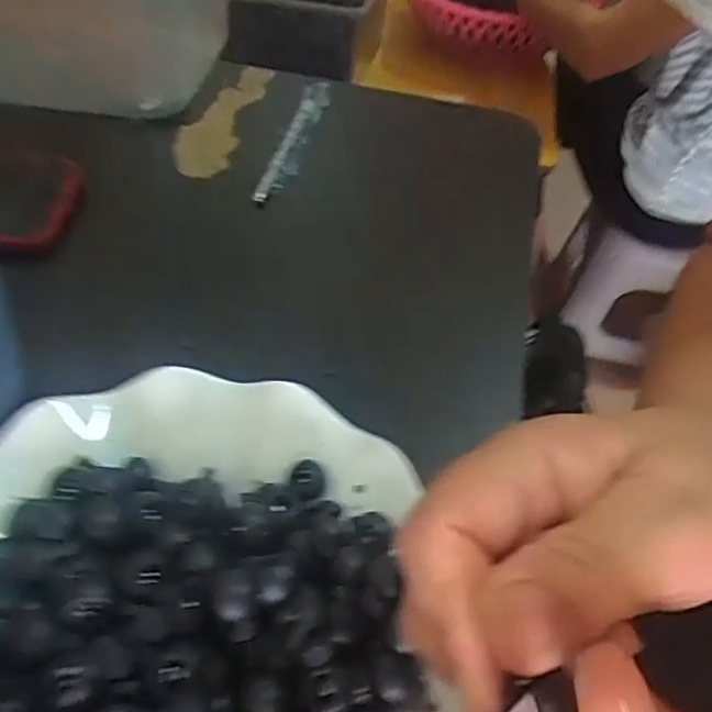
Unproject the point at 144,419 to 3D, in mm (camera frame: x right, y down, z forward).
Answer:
(-82, 24, 249)

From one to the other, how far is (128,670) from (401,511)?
99mm

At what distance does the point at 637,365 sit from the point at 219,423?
1.022 metres

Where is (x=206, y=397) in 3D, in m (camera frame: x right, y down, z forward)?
(-0.059, 0.016, 0.254)

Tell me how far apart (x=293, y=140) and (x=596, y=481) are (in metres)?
0.302

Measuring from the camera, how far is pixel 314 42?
0.814m

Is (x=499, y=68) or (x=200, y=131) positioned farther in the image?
(x=499, y=68)

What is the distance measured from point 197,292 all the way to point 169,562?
0.300 metres

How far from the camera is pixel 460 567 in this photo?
14.4 cm

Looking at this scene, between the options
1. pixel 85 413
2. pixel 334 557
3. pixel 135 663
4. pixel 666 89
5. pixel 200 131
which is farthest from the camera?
pixel 666 89

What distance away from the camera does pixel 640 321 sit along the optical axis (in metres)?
1.074

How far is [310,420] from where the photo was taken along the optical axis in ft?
0.820

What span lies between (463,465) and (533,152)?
54.6 cm

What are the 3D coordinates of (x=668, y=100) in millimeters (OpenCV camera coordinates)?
(423, -346, 873)

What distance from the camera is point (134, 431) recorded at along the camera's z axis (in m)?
0.248

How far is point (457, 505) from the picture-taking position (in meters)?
0.153

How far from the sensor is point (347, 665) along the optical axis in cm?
18.5

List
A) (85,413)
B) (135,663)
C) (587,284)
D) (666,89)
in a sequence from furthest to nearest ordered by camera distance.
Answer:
1. (587,284)
2. (666,89)
3. (85,413)
4. (135,663)

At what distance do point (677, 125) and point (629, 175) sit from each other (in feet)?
0.281

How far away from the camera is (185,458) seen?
0.817ft

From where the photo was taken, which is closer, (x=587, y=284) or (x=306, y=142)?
(x=306, y=142)

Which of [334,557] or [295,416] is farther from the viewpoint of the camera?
[295,416]

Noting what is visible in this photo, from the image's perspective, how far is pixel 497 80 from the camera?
94.4 centimetres
